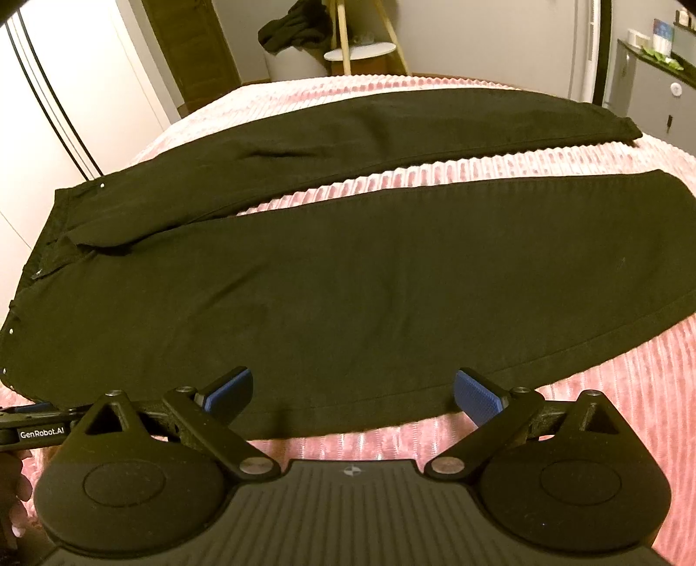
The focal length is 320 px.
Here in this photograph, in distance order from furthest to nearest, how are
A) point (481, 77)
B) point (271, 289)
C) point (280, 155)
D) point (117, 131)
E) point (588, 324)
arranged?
point (481, 77)
point (117, 131)
point (280, 155)
point (271, 289)
point (588, 324)

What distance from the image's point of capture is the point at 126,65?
0.949m

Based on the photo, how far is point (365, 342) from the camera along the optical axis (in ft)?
0.695

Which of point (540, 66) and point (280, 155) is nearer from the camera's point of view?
point (280, 155)

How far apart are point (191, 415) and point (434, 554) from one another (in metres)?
0.070

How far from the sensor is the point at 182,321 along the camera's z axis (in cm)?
24.8

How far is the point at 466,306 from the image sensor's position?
0.692ft

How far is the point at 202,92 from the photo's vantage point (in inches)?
94.08

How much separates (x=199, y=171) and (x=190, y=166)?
0.098ft

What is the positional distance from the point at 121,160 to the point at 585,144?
1.663 metres

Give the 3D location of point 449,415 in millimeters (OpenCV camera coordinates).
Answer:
(59, 68, 179)

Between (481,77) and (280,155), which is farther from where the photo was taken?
(481,77)

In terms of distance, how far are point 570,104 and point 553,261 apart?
27.7 centimetres

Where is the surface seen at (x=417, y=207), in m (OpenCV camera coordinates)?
(0.058, -0.078, 0.267)

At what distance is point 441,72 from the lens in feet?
5.165

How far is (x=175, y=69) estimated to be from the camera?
7.183ft

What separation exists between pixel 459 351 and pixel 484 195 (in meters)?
0.147

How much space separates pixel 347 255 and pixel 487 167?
0.572 ft

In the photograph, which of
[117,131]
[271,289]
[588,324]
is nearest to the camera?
[588,324]

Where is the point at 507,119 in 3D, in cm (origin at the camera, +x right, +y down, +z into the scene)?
(18.2, -20.6, 30.2)

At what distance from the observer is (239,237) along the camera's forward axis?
0.287 m

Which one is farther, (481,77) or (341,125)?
(481,77)

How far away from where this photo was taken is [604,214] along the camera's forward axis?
0.723 feet
